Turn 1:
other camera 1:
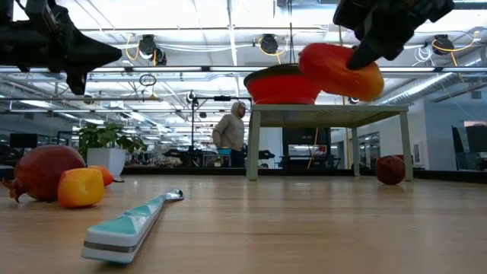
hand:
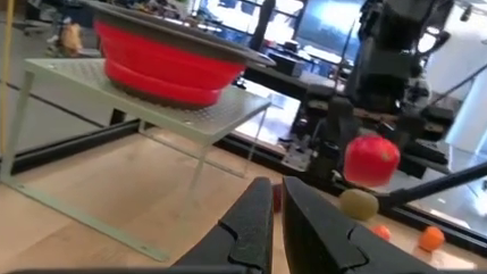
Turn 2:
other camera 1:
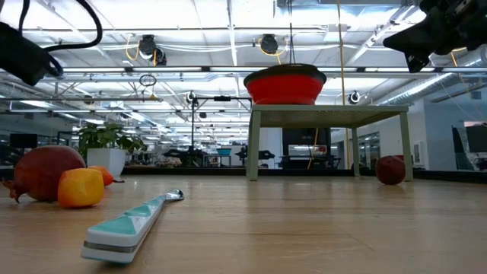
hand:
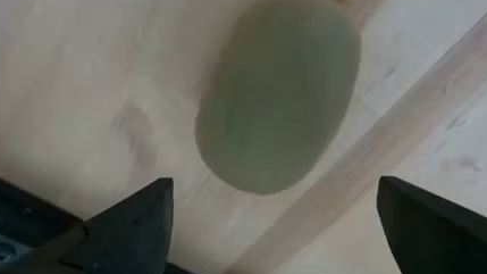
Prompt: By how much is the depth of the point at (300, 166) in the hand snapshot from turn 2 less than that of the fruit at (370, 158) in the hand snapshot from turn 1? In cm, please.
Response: 24.3 centimetres

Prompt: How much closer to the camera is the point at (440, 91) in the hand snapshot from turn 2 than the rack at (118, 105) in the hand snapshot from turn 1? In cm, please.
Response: 22.0 centimetres

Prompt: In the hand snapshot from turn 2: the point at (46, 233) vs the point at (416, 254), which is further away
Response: the point at (46, 233)

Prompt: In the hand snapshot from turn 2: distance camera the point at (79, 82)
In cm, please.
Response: approximately 13.7 centimetres

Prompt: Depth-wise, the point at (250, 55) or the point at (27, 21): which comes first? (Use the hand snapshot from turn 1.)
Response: the point at (250, 55)

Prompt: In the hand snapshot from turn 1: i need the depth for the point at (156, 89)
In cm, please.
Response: approximately 37.9 centimetres

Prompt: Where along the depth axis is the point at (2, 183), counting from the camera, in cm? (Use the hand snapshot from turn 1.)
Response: approximately 42.7 centimetres

